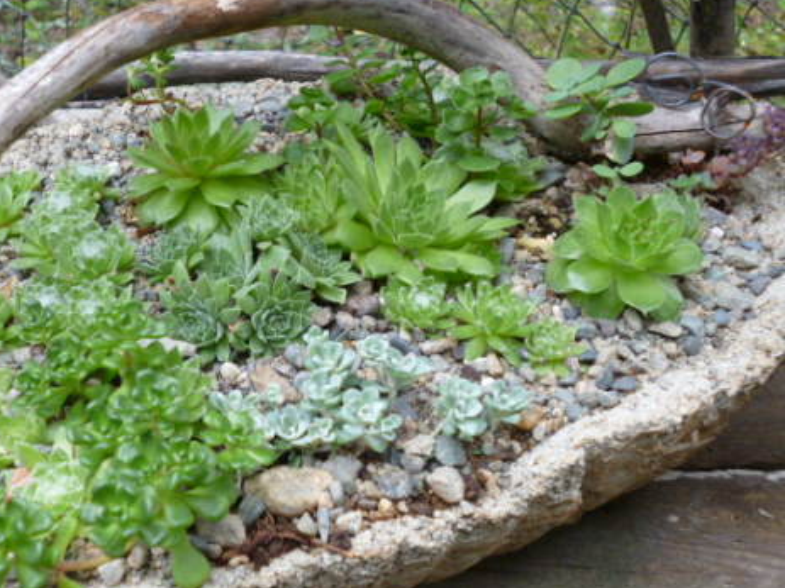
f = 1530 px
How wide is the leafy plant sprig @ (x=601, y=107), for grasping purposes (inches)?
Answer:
3 inches.
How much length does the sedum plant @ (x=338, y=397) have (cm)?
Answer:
11 centimetres.
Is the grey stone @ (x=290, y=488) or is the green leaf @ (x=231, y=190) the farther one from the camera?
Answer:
The green leaf.
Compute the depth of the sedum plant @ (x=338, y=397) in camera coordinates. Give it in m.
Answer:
0.81 metres.
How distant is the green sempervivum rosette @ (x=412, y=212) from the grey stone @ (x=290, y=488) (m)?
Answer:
0.20 metres.
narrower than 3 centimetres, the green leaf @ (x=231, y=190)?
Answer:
Yes.
